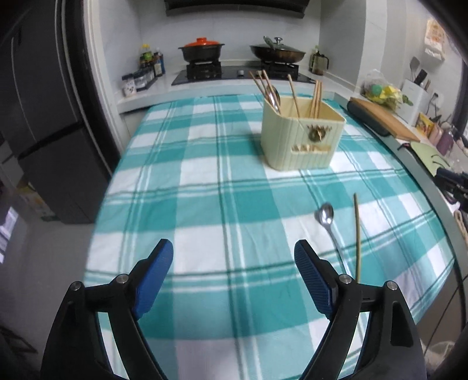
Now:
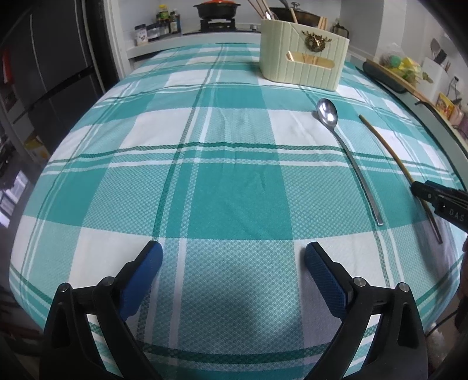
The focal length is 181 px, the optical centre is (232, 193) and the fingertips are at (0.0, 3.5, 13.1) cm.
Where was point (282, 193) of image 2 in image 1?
[300, 298]
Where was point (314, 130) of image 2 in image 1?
[316, 236]
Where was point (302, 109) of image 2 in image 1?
[307, 210]
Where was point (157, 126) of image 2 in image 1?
[200, 249]
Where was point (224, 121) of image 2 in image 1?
[253, 241]
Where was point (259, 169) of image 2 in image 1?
[285, 284]
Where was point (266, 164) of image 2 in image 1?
[289, 279]
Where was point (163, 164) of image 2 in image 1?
[222, 290]
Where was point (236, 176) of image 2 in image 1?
[273, 291]
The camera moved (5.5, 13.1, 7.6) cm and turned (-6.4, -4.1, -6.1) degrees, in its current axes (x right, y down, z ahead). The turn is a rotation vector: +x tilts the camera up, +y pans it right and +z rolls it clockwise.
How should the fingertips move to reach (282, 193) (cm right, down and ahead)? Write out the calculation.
Match in image 1: (300, 298)
Lens distortion: too large to triangulate
Estimated depth ≈ 13.9 cm
Right of the camera = (x - centre x) × depth / focal length = (282 - 232) × 13.9 / 181 = 3.8 cm
Down from the camera = (y - centre y) × depth / focal length = (193 - 193) × 13.9 / 181 = 0.0 cm
Offset = (right, down, depth) - fingertips = (3.8, 0.0, 13.9) - (0.0, 3.5, 13.1) = (3.8, -3.5, 0.8) cm
If I closed now, would that point be between the fingertips? no
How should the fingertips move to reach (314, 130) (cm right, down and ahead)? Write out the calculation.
Match in image 1: (316, 236)
Lens distortion: too large to triangulate
Estimated depth ≈ 19.0 cm
Right of the camera ≈ 9.7 cm
Down from the camera ≈ -7.5 cm
Offset = (right, down, depth) - fingertips = (9.7, -7.5, 19.0) - (0.0, 3.5, 13.1) = (9.7, -11.0, 5.9) cm
If I closed now, would that point be between the fingertips? no
